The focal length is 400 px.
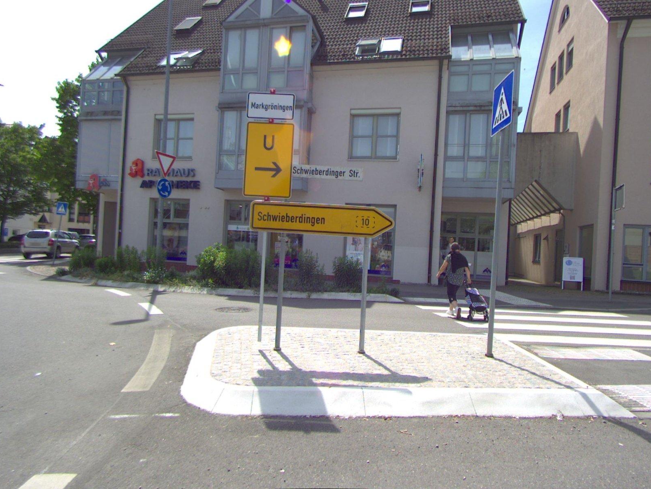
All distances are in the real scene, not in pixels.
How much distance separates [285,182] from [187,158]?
12.3 metres

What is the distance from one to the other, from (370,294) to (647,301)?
6.98 meters

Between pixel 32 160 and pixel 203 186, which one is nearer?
pixel 203 186

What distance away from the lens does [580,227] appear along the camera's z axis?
1590 centimetres

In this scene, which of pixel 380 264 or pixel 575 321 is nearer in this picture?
pixel 575 321

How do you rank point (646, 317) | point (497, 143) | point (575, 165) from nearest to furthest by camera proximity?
point (497, 143) < point (646, 317) < point (575, 165)

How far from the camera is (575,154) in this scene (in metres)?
16.2

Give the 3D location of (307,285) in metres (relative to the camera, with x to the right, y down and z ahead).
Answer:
(-0.49, 1.04, 10.78)

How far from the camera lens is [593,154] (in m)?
14.5

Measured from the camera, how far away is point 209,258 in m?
11.5

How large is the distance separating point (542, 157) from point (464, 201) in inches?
176

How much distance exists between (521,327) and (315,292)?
5.10m

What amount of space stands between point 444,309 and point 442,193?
6.61 meters

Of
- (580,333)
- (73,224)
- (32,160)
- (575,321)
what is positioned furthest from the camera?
(73,224)

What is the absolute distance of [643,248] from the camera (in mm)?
13996

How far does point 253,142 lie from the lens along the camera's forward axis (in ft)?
16.1

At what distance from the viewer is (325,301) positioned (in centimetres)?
965

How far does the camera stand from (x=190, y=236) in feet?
52.1

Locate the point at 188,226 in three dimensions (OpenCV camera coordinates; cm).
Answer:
(-545, -68, 1585)

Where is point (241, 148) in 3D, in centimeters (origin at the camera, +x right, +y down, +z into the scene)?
(-103, -114, 493)

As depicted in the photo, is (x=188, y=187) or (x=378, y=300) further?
(x=188, y=187)

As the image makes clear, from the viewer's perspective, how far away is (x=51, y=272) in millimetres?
14076

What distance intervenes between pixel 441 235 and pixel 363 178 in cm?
406
